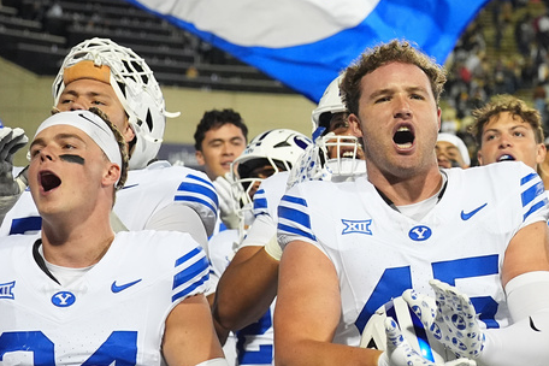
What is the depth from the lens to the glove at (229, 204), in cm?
530.0
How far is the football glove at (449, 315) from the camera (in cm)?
306.0
